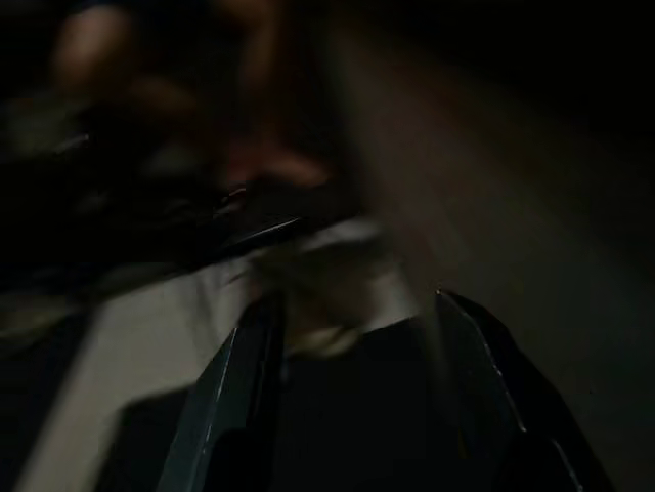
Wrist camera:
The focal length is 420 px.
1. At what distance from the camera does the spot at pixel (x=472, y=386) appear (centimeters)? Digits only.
8.2
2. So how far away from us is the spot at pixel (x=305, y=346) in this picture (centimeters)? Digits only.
96.8
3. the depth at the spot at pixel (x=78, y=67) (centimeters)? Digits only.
83.9
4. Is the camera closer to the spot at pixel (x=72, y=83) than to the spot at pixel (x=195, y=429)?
No
